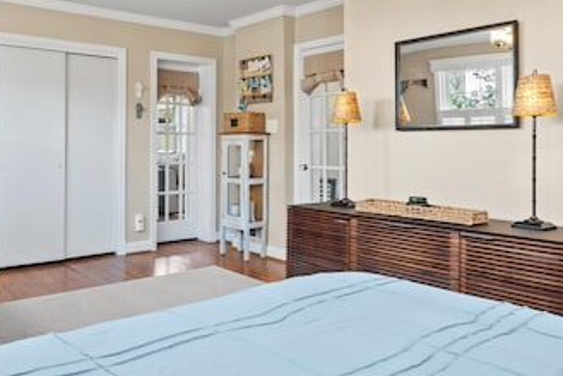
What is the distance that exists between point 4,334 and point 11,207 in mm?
1814

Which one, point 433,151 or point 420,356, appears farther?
point 433,151

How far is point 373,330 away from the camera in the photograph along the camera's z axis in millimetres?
1466

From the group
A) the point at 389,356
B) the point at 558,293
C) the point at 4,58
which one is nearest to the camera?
the point at 389,356

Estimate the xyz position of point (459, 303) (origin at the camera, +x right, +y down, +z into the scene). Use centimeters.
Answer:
(53, 34, 174)

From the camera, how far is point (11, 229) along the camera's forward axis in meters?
4.52

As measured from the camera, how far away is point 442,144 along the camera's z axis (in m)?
3.69

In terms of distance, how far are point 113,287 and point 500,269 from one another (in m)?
2.68

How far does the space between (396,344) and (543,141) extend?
7.64 ft

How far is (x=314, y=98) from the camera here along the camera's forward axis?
17.1ft

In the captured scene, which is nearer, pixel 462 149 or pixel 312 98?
pixel 462 149

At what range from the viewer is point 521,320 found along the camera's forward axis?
5.27 ft

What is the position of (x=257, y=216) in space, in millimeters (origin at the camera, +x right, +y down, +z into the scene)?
(-272, 277, 5476)

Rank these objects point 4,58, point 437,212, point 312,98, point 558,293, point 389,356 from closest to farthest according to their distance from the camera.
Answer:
point 389,356
point 558,293
point 437,212
point 4,58
point 312,98

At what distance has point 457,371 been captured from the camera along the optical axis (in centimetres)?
124

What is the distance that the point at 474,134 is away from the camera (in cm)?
354

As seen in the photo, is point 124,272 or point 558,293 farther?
point 124,272

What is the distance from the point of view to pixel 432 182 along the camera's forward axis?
12.3ft

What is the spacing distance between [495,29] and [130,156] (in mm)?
3496

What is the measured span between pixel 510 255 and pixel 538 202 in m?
0.53

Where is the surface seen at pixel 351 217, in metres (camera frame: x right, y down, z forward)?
(0.44, 0.19, 3.64)

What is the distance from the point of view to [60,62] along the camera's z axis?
4689 mm

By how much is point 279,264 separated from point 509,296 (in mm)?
2586
